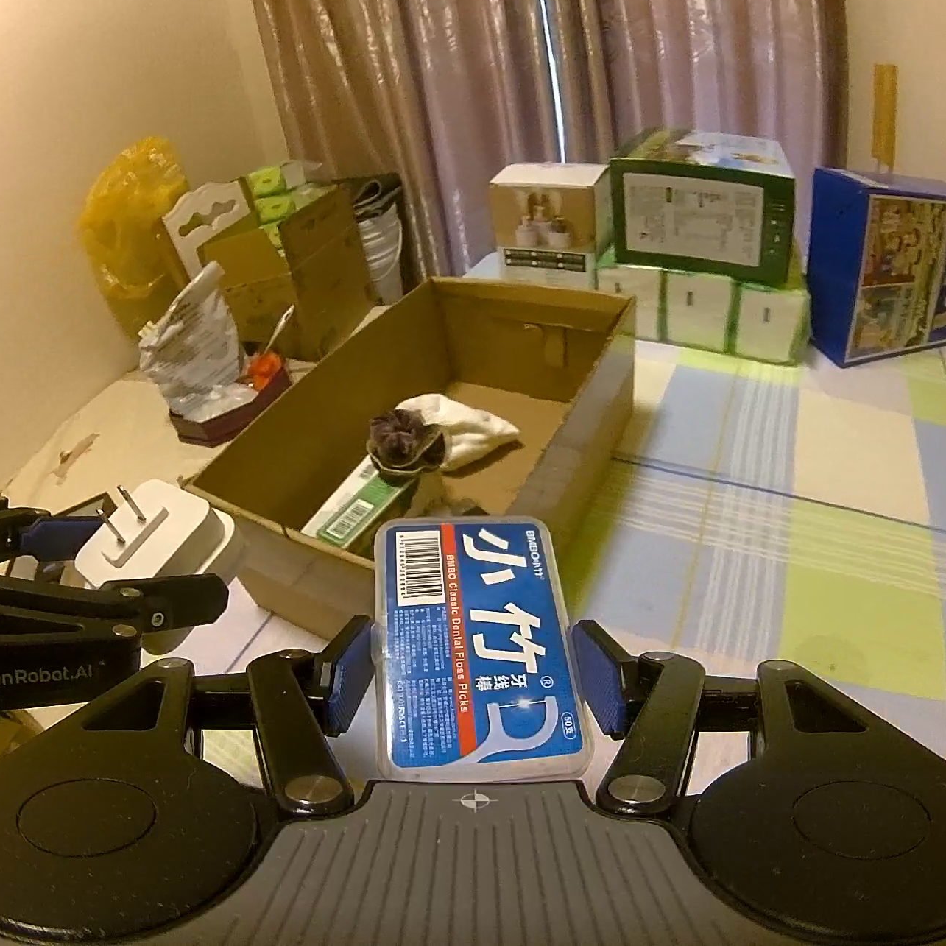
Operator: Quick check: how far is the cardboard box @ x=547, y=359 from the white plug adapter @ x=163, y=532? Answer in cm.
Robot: 42.3 cm
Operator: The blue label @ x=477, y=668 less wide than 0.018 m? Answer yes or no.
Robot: no
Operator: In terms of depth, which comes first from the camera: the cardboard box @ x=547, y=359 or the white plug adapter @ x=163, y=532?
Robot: the white plug adapter
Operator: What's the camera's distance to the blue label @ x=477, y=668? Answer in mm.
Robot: 126 mm
